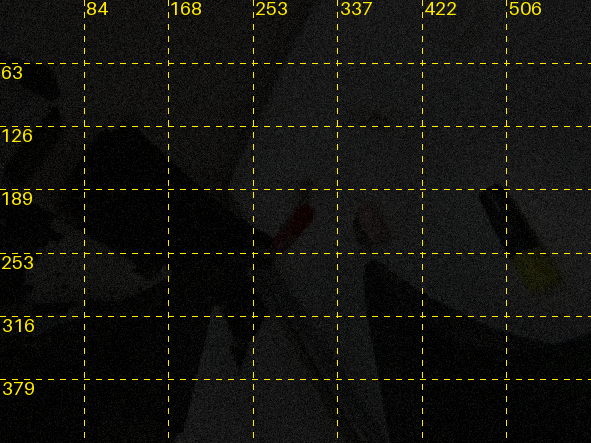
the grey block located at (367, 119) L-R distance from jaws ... Right 90mm
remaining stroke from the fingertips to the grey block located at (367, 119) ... 333mm
